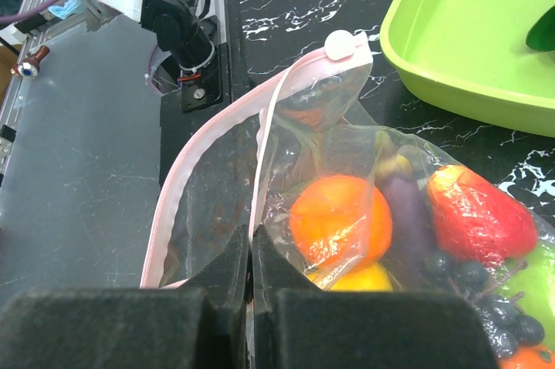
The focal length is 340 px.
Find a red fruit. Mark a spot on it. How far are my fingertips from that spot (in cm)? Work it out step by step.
Where the fingertips would meet: at (251, 231), depth ≈ 14.9 cm
Red fruit: at (485, 227), depth ≈ 22.0 cm
Ahead = object depth − fingertip depth = 22.0 − 14.9 = 7.1 cm
Right of the fingertips ≈ 15.4 cm
Down from the fingertips ≈ 0.7 cm
Straight-line distance = √(ahead² + right² + down²) = √(7.1² + 15.4² + 0.7²) = 17.0 cm
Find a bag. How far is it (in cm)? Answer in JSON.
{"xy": [385, 219], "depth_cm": 23.2}
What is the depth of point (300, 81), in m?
0.18
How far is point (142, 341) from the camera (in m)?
0.03
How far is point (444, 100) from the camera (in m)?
0.33
